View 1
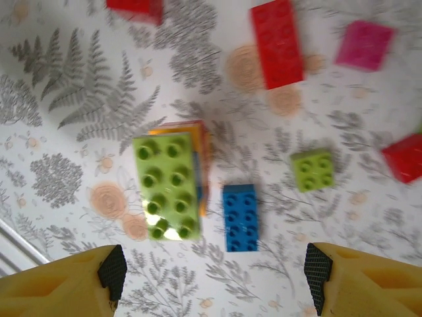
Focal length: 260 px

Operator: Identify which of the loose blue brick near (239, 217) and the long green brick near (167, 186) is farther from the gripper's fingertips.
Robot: The loose blue brick
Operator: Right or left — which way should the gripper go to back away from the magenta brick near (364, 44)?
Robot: Left
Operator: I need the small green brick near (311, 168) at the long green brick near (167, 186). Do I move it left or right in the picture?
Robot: Left
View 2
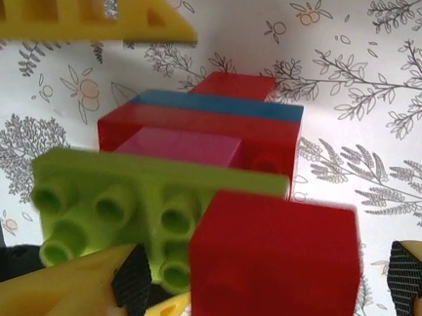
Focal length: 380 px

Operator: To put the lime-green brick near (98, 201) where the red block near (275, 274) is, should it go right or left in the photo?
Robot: Right
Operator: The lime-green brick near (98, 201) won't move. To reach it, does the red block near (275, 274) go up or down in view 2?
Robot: Up
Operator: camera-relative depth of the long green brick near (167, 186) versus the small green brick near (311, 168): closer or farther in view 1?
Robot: Closer
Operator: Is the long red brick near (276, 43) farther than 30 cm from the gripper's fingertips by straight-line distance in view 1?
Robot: No
